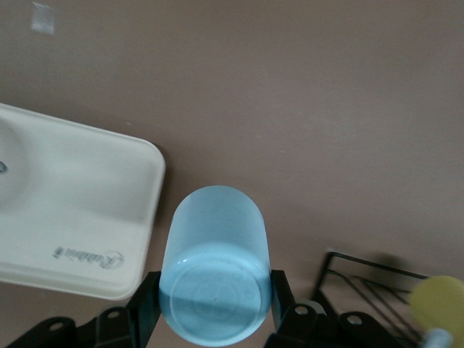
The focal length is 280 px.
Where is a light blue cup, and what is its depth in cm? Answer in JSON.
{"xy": [214, 282], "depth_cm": 13.9}
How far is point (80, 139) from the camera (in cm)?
34.5
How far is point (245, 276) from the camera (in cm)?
13.9
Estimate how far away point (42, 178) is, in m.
0.348
